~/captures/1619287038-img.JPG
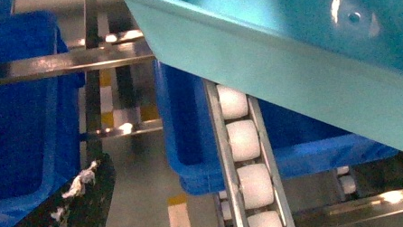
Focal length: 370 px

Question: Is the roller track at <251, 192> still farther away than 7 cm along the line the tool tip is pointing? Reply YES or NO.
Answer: YES

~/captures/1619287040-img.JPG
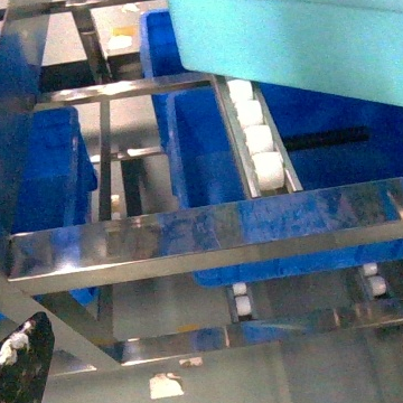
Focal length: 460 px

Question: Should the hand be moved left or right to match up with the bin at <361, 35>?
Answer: right

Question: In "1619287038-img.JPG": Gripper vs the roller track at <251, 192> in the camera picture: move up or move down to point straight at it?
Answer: down

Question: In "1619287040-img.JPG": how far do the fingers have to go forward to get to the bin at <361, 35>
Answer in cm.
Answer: 31.7 cm

